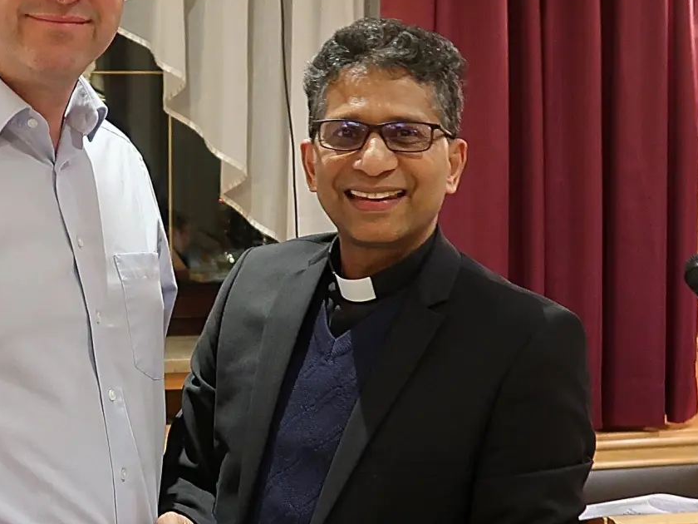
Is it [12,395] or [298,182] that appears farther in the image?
[298,182]

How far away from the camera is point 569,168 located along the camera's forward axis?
10.3 ft

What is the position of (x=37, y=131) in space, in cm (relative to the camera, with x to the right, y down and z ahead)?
(-35, -15, 132)

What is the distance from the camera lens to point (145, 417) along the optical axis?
143 cm

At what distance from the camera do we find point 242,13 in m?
2.98

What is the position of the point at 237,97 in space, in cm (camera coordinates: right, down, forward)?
(-28, -41, 298)

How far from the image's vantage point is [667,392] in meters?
3.24

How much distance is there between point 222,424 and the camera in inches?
67.4

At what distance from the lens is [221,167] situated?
311cm

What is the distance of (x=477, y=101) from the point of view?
3.03 meters

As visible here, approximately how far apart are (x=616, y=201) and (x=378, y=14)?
0.78 metres

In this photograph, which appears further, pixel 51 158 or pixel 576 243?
pixel 576 243

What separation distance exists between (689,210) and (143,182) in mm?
2002

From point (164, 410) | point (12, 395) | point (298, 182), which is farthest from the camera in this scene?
point (298, 182)

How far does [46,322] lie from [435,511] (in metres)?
0.59

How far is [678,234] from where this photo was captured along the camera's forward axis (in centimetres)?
321

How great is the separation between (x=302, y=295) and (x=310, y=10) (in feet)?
4.83

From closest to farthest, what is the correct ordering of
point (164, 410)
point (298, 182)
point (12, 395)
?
point (12, 395)
point (164, 410)
point (298, 182)

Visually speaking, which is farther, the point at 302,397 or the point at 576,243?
the point at 576,243

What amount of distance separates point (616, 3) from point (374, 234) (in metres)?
1.74

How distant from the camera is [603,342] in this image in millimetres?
3198

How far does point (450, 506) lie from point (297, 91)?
65.4 inches

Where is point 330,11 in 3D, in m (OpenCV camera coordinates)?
(-0.05, -0.64, 3.04)
